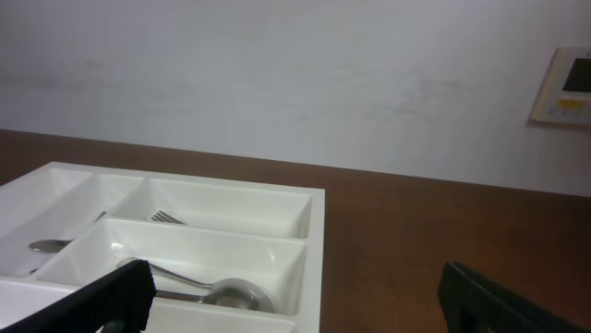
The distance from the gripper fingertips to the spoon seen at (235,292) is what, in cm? 24.4 centimetres
